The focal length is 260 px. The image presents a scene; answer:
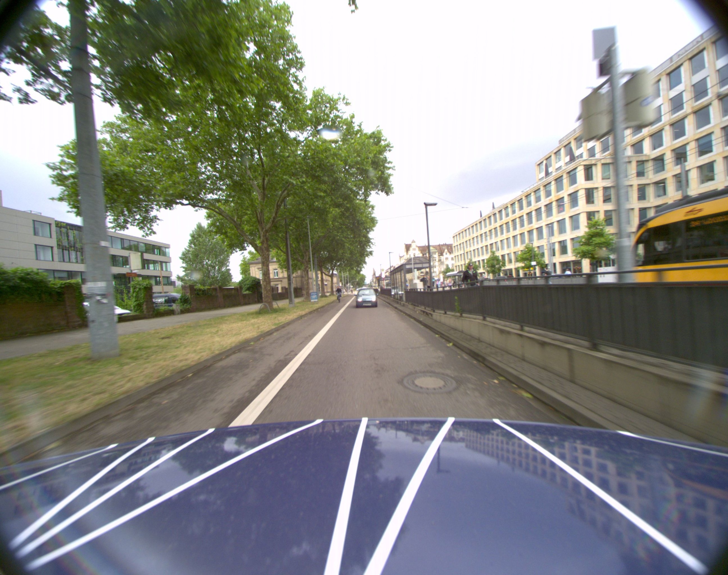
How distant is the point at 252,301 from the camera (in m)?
35.4

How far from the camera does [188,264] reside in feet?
149

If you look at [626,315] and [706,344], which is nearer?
[706,344]

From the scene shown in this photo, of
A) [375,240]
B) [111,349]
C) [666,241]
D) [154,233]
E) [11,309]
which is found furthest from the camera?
[375,240]

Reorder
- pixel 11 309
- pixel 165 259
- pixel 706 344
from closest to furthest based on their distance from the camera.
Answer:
pixel 706 344 < pixel 11 309 < pixel 165 259

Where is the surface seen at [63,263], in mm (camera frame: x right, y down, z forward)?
(-50301, -4479, 42578)

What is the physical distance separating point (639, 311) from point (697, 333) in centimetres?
45

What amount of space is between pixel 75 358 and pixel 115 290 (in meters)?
60.8

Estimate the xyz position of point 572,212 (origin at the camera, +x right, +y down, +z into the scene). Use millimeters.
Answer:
(34458, -13010, 42574)

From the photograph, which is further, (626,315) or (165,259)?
(165,259)

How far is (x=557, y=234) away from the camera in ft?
152

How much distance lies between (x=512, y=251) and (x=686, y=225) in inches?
2277

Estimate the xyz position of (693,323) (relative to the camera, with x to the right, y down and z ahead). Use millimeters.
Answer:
(2711, 276, 2110)

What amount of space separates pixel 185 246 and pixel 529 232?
68.5 meters

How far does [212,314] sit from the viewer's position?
804 inches

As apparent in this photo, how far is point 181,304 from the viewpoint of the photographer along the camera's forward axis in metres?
22.1

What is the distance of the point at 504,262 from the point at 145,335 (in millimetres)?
60242

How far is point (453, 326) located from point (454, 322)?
14cm

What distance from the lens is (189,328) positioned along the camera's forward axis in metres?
12.2

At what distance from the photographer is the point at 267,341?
836 cm

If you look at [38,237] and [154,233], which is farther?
[38,237]

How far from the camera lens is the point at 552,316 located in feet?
12.2

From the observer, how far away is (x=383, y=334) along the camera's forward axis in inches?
345
